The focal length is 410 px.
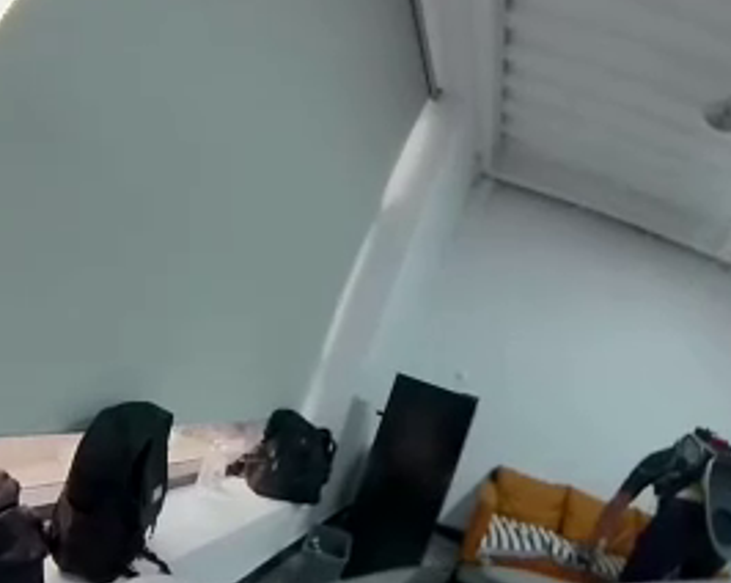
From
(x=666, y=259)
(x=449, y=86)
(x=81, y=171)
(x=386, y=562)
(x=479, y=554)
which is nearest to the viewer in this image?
(x=81, y=171)

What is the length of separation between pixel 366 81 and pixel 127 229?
1118 millimetres

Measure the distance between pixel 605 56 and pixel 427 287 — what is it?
5.691 feet

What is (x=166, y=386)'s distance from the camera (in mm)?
1115

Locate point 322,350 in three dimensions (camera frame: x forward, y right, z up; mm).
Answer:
(2058, -214, -289)

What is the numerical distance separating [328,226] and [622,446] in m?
2.407

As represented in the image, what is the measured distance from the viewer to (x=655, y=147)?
221.2cm

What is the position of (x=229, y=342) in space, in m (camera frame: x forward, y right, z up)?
(1.348, -0.445, -0.157)

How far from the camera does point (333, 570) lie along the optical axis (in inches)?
54.88

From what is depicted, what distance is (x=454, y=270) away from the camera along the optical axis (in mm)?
3037

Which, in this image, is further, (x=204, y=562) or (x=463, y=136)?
(x=463, y=136)

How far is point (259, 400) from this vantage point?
1.617 m

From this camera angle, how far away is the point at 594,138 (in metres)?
2.454

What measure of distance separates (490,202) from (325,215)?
1846 mm

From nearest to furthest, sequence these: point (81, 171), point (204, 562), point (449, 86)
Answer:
point (81, 171) → point (204, 562) → point (449, 86)

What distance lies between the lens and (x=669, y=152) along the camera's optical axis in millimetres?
2175

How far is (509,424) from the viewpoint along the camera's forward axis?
263.4cm

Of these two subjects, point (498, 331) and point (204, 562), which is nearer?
point (204, 562)

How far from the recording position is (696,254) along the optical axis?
2.589 metres

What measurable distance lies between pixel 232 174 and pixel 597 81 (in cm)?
203.5

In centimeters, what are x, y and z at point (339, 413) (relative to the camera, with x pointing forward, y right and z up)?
(199.4, -13.9, -59.7)

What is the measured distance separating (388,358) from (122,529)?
1765 millimetres

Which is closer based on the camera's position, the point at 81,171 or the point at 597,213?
the point at 81,171
